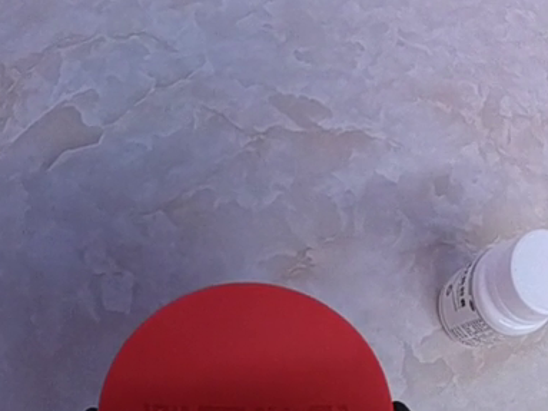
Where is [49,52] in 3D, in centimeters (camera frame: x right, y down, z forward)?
(-11.4, -7.7, 23.1)

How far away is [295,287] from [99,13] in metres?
0.172

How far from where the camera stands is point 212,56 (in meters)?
0.236

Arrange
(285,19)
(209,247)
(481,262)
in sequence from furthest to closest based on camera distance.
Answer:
1. (285,19)
2. (209,247)
3. (481,262)

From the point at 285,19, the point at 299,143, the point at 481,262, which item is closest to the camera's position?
the point at 481,262

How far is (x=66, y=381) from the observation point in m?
0.176

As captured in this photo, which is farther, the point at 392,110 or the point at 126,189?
the point at 392,110

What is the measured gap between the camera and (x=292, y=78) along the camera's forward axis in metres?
0.234

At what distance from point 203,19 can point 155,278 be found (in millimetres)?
134

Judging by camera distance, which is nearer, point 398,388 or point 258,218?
point 398,388

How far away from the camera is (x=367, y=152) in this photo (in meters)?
0.222

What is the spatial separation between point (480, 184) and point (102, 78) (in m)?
0.185

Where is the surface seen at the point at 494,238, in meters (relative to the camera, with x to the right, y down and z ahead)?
(0.099, 0.015, 0.212)

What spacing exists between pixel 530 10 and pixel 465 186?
14.1cm

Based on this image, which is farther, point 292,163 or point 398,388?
point 292,163

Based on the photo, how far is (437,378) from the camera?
0.188 m

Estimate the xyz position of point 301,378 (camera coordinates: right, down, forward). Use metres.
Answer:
(0.005, 0.030, 0.083)

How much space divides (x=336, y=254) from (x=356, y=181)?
3.4cm

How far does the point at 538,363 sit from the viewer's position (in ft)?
0.630

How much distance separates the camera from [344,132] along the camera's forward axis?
0.225m

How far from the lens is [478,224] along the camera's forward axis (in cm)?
21.4

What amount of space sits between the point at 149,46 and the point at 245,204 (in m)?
0.096

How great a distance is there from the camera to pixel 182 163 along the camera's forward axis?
21.3 centimetres
